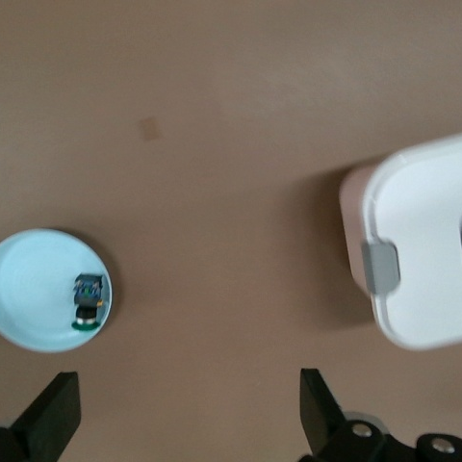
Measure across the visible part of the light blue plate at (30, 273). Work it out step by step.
Physical size ~ 18.5 cm
Edges: (45, 229), (45, 351)
Size in the image = 351 - 229 = 122 px
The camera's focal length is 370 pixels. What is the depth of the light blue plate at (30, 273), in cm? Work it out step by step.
Depth = focal length * physical size / size in the image = 370 * 18.5 / 122 = 56.1 cm
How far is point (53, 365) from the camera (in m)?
0.579
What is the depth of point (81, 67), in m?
0.491
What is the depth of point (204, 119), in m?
0.516
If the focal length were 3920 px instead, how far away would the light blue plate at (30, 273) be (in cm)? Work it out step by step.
Depth = focal length * physical size / size in the image = 3920 * 18.5 / 122 = 594.4 cm
